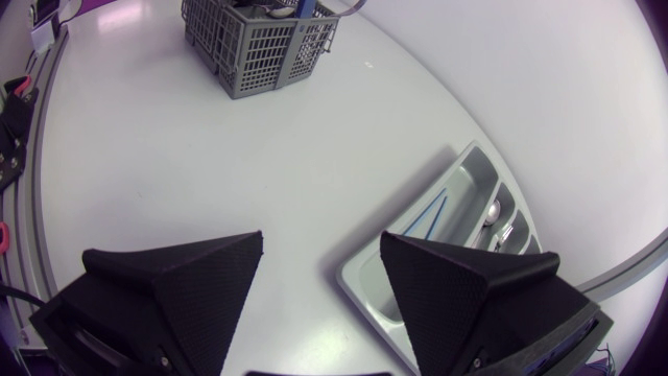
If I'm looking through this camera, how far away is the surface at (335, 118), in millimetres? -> 336
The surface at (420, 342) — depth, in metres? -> 0.071
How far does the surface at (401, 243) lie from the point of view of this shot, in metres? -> 0.091
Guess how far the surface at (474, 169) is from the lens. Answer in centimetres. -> 38.5
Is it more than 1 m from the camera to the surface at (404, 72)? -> No.
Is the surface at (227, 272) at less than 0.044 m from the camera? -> No.
